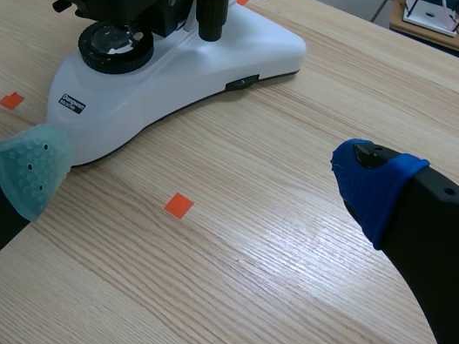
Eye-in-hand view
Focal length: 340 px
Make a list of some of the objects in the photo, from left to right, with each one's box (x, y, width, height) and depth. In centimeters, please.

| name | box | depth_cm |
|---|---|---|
| white plastic stand | [47, 4, 259, 161] | 28.9 |
| orange tape square | [165, 193, 29, 26] | 31.0 |

